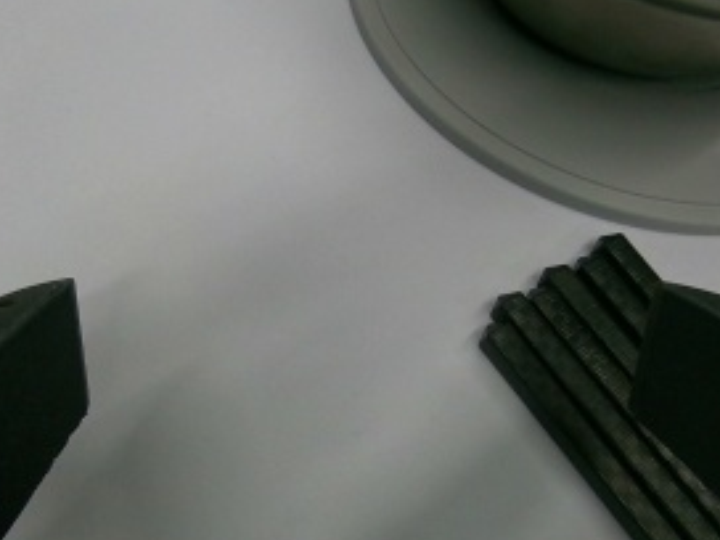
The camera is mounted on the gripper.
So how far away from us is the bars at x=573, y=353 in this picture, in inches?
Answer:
About 4.6 inches.
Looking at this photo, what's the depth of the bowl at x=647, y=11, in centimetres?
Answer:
About 12.0 centimetres.
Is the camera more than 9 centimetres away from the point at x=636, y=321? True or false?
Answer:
True.
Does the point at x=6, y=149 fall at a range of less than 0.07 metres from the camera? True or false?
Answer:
False.
